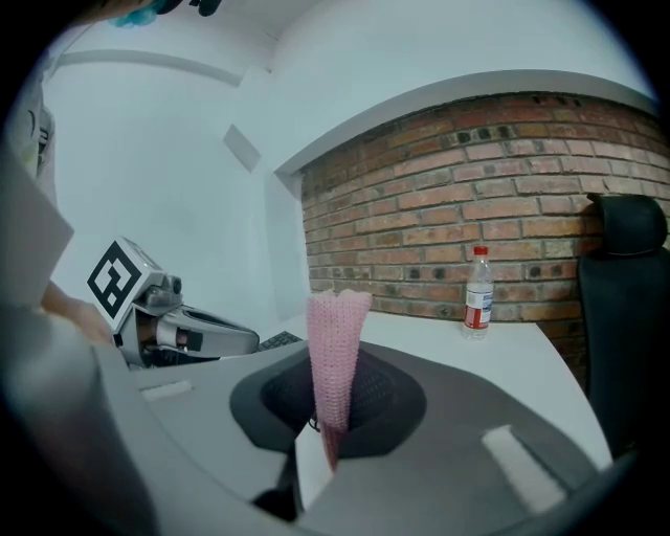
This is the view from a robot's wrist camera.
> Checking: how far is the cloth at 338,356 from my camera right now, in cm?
7.2 cm
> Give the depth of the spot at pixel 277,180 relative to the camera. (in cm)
70.0 cm
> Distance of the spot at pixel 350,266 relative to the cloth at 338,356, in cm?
57.2 cm
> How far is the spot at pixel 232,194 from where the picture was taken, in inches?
25.7 in
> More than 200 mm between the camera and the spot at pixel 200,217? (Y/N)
Y
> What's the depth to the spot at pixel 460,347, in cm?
28.5 cm
